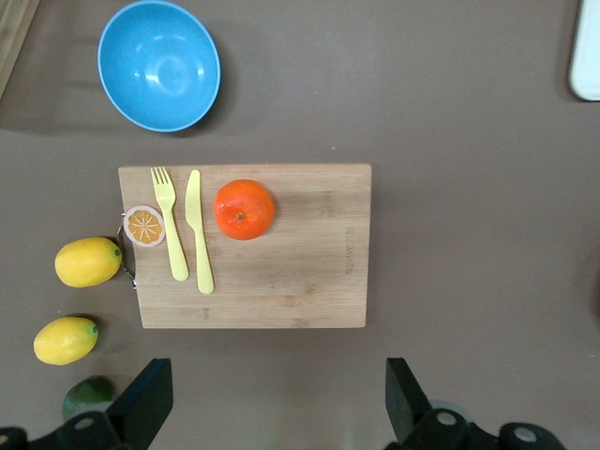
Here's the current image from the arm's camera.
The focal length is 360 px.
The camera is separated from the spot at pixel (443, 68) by 45 cm.
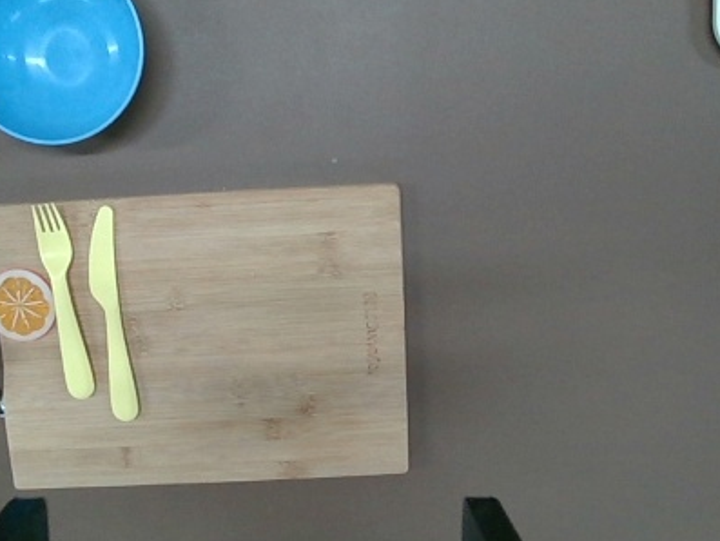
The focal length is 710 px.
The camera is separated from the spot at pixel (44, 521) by 15 cm.
